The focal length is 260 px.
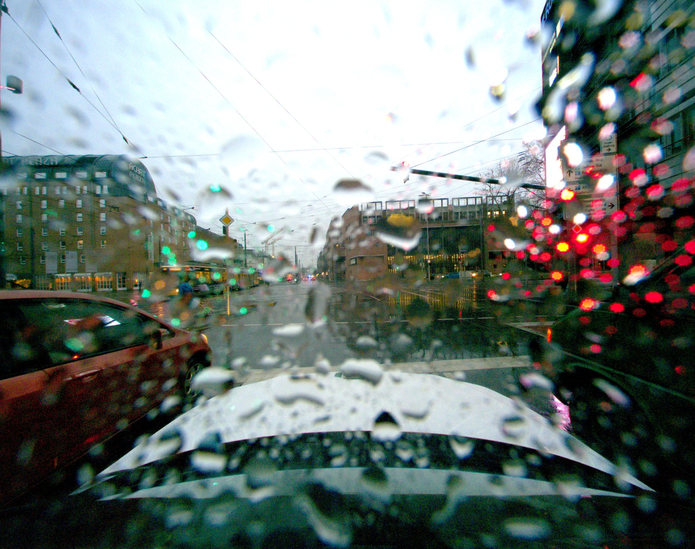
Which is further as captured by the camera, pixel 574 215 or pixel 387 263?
pixel 387 263

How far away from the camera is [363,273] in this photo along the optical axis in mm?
67183

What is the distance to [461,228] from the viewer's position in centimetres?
6666

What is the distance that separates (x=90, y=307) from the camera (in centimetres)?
219

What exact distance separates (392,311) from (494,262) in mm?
63912

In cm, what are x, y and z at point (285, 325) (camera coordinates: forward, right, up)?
(798, -205, -158)

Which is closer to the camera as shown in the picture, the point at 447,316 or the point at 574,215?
the point at 447,316

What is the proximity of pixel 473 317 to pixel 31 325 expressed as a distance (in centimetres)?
955

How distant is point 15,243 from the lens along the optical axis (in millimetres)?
3814

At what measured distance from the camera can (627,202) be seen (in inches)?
458

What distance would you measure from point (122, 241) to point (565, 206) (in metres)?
70.2

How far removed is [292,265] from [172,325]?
183ft

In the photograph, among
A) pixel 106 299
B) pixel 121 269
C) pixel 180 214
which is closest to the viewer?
pixel 106 299

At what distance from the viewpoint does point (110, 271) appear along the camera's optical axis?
173ft

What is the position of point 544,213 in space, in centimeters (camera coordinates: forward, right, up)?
(1311, 969, 295)

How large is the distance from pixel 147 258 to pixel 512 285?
70788 mm

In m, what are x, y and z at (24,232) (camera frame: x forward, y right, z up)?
(3.87, -4.87, 0.59)

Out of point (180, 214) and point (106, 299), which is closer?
point (106, 299)

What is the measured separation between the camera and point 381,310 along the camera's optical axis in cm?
1078

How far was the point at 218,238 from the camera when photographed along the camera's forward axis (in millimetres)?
10786

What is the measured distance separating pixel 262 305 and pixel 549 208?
51.0ft

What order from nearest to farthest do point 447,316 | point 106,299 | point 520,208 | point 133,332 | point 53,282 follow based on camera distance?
point 53,282 < point 106,299 < point 133,332 < point 447,316 < point 520,208

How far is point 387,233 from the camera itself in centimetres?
6780
